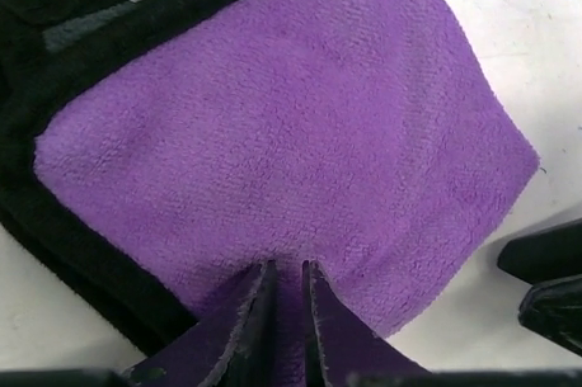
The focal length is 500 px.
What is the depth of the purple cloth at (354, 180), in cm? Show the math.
True span ≈ 12.0 cm
Edge pixels: (199, 25), (452, 277)
Span in pixels = √((452 − 199)² + (277 − 25)²) = 357 px
Depth = focal length × true span / span in pixels = 500 × 12.0 / 357 = 16.8 cm
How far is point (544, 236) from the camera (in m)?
0.198
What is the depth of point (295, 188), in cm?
15.3
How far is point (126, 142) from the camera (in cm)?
12.8
